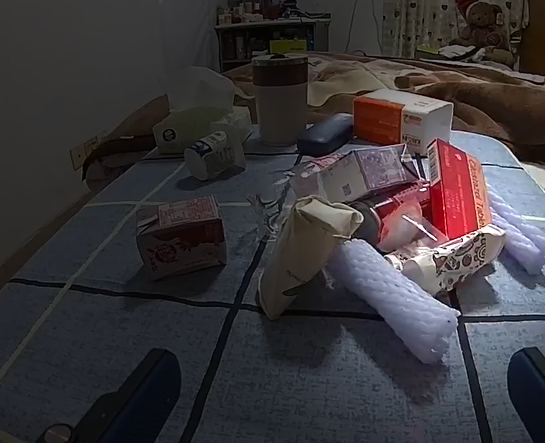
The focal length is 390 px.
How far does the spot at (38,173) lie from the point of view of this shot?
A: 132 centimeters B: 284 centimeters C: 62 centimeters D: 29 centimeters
A

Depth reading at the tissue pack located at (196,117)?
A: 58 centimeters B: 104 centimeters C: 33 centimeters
A

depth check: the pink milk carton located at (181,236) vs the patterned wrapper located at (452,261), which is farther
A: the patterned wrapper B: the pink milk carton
B

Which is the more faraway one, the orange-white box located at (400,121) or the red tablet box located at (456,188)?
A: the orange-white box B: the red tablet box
A

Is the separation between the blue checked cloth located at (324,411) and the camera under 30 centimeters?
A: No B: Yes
B

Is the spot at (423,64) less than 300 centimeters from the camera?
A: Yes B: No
A

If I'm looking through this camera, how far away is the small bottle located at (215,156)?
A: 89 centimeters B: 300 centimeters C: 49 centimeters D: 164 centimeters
C

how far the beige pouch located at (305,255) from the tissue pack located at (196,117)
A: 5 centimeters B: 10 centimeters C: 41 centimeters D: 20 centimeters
C

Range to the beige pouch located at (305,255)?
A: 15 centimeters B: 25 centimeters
B

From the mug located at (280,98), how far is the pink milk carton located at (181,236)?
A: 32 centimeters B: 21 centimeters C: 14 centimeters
A

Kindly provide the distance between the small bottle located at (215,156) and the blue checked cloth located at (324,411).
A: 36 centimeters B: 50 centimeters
A

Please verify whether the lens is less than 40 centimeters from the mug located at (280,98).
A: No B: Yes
A

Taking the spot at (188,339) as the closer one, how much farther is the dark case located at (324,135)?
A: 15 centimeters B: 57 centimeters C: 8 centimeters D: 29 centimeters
D

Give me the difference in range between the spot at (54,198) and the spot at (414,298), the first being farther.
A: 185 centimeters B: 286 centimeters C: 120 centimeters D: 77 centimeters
C

